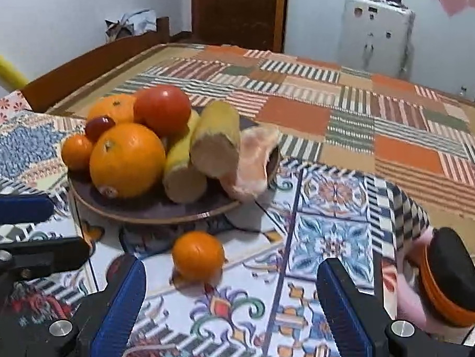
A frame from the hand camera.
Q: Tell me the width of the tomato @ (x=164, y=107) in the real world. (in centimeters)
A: About 4.9 centimeters.
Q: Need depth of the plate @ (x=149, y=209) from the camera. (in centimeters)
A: About 24.9 centimeters.
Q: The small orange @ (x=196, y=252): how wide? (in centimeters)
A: About 3.4 centimeters.
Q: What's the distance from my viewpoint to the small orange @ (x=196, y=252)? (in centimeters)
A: About 19.9 centimeters.
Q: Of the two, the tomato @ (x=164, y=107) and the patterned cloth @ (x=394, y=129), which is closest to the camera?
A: The tomato.
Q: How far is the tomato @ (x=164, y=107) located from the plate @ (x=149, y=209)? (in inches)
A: About 3.3 inches.
